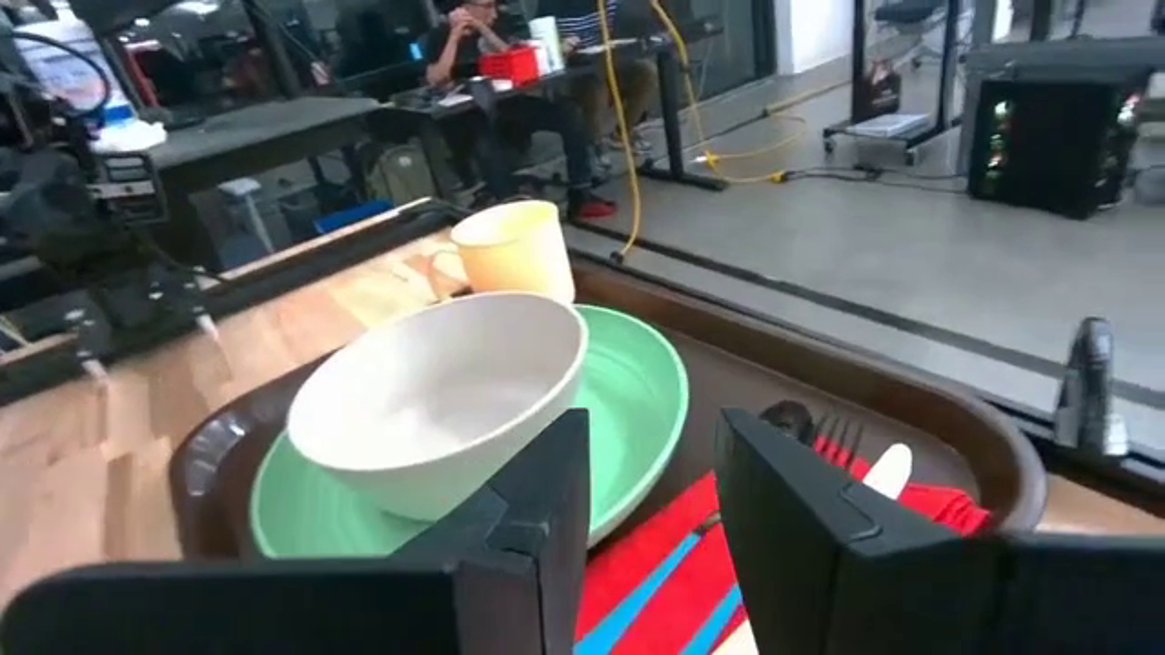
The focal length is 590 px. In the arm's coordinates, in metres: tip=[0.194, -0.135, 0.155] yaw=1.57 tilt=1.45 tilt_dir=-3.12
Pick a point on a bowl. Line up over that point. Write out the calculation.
Bowl: at (439, 395)
Spot straight below the gripper: below the image
Gap right in the image ≈ -0.157 m
Gap up in the image ≈ 0.268 m
Image right, in the arm's axes = (cos(yaw), sin(yaw)) = (cos(1.57), sin(1.57)) = (0.001, 1.000)
Image up, in the arm's axes = (-sin(yaw), cos(yaw)) = (-1.000, 0.001)
Move = gap right × image right + gap up × image up = -0.157 × (0.001, 1.000) + 0.268 × (-1.000, 0.001) = (-0.268, -0.157) m
Target = tip + move = (0.194, -0.135) + (-0.268, -0.157) = (-0.074, -0.292) m
Length of the move = √((-0.268)² + (-0.157)²) = 0.311 m
Already lined up (within 0.02 m)? 0.311 ≥ 0.02, so no
